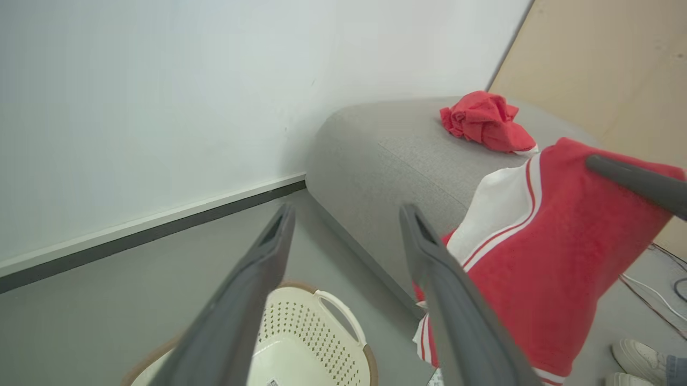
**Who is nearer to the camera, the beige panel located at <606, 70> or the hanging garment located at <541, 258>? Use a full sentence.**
Of the two, the beige panel located at <606, 70> and the hanging garment located at <541, 258>, the one nearest the camera is the hanging garment.

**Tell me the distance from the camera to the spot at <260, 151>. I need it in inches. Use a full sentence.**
The depth at the spot at <260, 151> is 25.1 inches.

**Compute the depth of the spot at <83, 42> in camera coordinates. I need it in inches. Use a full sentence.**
The camera sees the spot at <83, 42> at a depth of 12.7 inches.

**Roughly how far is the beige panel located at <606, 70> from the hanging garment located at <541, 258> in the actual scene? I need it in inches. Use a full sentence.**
The distance from the beige panel located at <606, 70> to the hanging garment located at <541, 258> is 52.8 inches.

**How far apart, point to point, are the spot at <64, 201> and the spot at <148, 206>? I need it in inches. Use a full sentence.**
The spot at <64, 201> and the spot at <148, 206> sit about 5.1 inches from each other.

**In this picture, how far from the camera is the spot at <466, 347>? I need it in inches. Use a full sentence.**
The camera's distance to the spot at <466, 347> comes out to 2.3 inches.

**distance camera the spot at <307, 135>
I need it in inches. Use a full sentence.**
In this image, the depth of the spot at <307, 135> is roughly 28.3 inches.

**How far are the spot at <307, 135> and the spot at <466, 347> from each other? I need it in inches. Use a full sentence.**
The direct distance between the spot at <307, 135> and the spot at <466, 347> works out to 27.4 inches.

